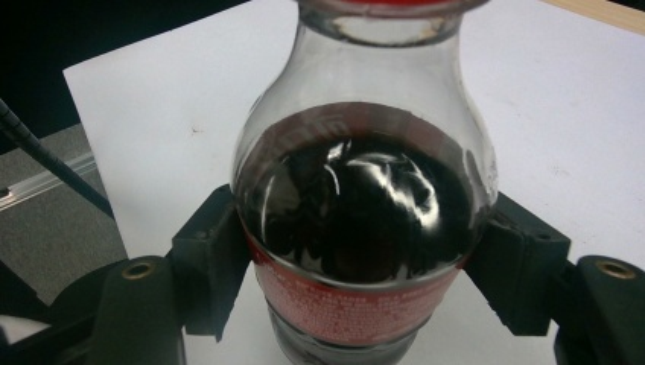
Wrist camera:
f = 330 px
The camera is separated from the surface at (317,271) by 7 cm.
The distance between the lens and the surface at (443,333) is 17 cm.
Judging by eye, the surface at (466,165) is 7 cm from the camera.
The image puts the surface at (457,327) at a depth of 18 cm.
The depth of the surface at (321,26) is 6 cm.
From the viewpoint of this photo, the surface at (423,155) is 7 cm away.
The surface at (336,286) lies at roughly 7 cm from the camera.
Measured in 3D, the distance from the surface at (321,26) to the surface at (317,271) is 5 cm.
